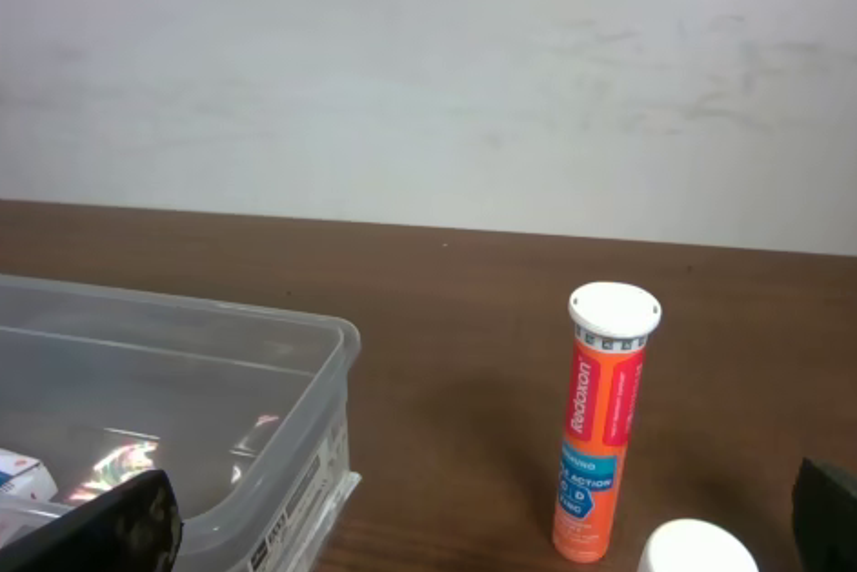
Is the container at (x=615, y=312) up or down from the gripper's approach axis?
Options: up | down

down

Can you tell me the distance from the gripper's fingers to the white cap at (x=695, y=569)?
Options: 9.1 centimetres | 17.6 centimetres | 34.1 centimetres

9.1 centimetres

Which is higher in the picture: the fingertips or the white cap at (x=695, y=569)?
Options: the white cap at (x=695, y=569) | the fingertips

the fingertips

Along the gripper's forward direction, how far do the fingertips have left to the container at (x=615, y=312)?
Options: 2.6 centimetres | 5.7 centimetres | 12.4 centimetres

12.4 centimetres

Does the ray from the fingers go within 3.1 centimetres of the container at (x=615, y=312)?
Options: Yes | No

No

